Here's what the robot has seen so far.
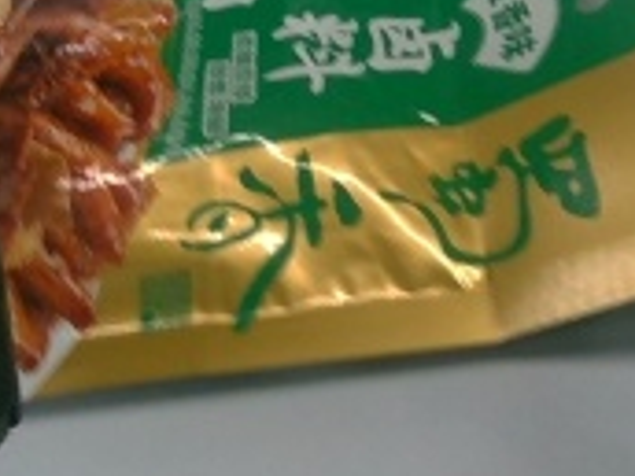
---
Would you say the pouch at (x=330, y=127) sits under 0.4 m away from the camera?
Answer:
Yes.
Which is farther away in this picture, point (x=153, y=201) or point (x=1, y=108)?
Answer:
point (x=1, y=108)
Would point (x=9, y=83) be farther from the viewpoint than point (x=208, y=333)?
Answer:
Yes.
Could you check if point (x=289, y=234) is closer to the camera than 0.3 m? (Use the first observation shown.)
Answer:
Yes.
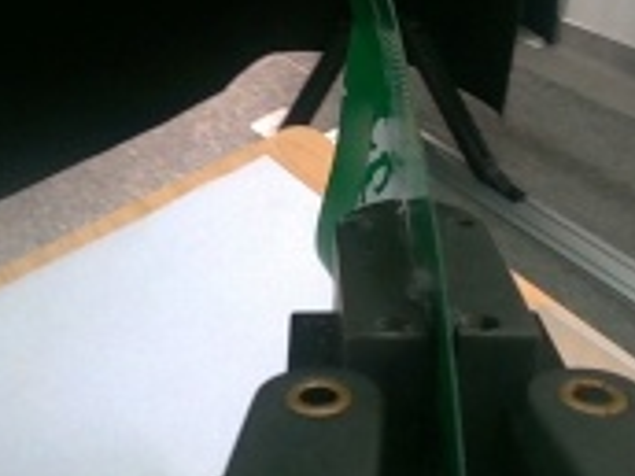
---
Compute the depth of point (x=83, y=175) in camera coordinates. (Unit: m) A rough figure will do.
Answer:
1.63
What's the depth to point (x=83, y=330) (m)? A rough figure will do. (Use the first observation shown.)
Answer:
0.19
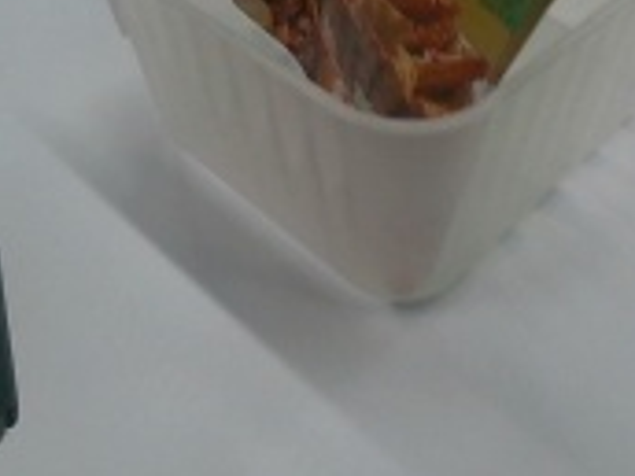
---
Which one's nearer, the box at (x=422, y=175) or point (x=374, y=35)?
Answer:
box at (x=422, y=175)
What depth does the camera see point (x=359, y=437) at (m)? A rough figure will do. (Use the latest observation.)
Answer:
0.23
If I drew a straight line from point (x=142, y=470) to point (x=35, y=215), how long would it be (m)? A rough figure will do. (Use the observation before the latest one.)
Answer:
1.20
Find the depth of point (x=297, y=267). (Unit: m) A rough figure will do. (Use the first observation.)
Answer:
0.19
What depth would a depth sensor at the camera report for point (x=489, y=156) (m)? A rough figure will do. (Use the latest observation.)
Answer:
0.21
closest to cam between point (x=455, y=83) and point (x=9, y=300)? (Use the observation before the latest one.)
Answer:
point (x=9, y=300)
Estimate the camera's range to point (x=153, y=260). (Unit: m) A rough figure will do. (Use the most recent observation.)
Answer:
0.27
